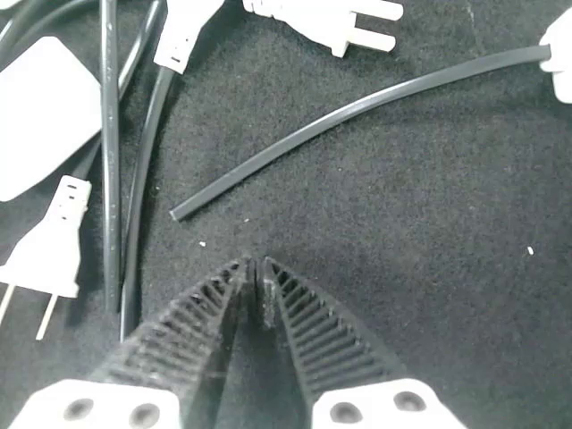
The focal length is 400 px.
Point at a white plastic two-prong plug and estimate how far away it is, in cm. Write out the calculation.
Pixel: (55, 254)
Opposite edges: (23, 237), (77, 274)
Size in pixels = √((77 − 23)² + (274 − 237)²) = 65 px
True size ≈ 2.1 cm
Distance from the camera = focal length × true size / size in pixels = 400 × 2.1 / 65 = 12.9 cm
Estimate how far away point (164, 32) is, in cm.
13.7
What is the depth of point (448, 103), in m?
0.140
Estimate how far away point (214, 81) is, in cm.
14.3
